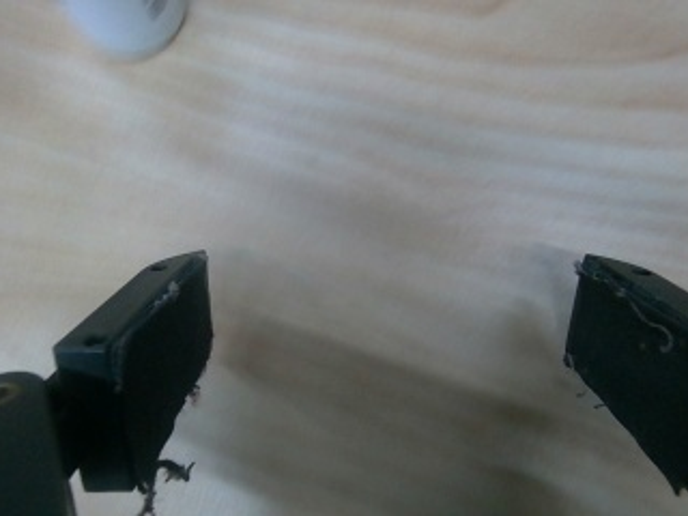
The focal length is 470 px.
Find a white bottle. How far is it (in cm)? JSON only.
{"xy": [130, 26], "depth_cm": 12.6}
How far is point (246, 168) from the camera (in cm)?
12.1
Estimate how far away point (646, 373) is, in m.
0.072
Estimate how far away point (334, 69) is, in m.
0.127
